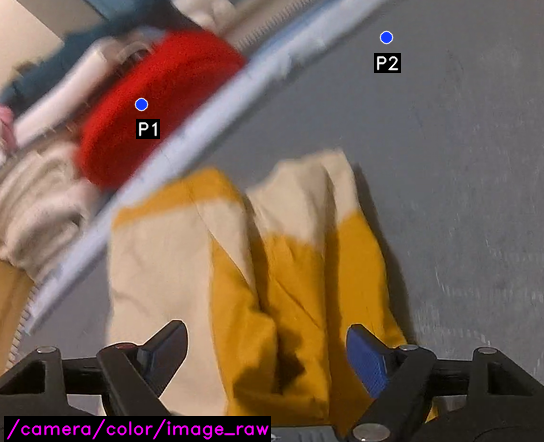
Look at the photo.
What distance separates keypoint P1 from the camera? 922 mm.
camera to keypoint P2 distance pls 608 mm.
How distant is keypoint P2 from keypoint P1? 666 mm.
